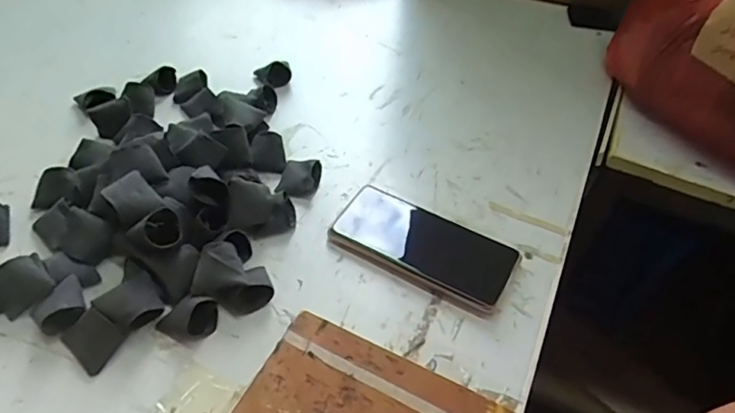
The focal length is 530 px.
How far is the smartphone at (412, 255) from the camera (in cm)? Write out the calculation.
Edge pixels: (343, 209), (506, 285)
True span across the view ≈ 16.1 cm
Span in pixels = √((506 - 343)² + (285 - 209)²) = 180 px
Depth = focal length · true span / span in pixels = 530 · 16.1 / 180 = 47.4 cm
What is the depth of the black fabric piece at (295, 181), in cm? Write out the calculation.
Edge pixels: (274, 191), (319, 161)
True span across the view ≈ 5.3 cm
Span in pixels = √((319 - 274)² + (191 - 161)²) = 54 px
Depth = focal length · true span / span in pixels = 530 · 5.3 / 54 = 52.0 cm
